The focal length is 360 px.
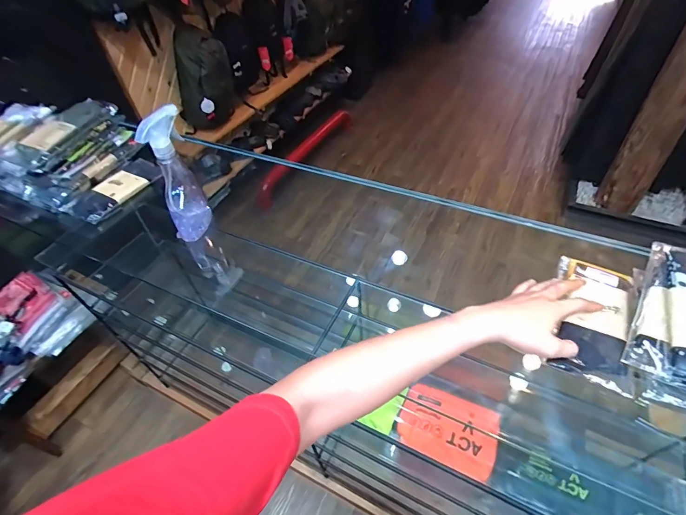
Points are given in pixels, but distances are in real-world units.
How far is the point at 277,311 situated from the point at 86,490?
62.06 inches

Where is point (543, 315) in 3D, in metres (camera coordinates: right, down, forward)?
(0.249, 0.072, 0.448)

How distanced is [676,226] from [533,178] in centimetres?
84.1

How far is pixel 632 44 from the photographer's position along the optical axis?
6.258ft

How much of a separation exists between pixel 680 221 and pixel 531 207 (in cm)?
79.8

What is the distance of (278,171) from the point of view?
2501 mm

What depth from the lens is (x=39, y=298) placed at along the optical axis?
1226mm

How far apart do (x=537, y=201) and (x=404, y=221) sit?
2.992 ft

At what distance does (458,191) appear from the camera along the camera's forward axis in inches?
100.73

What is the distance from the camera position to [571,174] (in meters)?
2.391

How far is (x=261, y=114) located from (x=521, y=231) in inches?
71.79

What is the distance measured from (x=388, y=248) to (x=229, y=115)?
3.958 ft

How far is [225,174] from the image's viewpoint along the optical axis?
218.0 centimetres

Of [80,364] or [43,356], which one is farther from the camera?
[80,364]

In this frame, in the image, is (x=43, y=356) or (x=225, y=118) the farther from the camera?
(x=225, y=118)

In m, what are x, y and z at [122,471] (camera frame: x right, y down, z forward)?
(-0.146, 0.141, 0.237)

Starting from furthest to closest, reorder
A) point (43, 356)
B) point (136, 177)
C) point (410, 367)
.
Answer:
1. point (43, 356)
2. point (136, 177)
3. point (410, 367)

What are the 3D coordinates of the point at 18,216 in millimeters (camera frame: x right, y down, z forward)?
(-729, -91, 809)

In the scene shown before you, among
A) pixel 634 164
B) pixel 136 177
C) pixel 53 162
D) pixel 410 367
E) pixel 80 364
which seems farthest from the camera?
pixel 634 164

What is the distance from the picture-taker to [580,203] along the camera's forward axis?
231.1 centimetres

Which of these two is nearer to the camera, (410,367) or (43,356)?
(410,367)

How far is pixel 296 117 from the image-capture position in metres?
2.638

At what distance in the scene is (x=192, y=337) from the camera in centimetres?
167.5
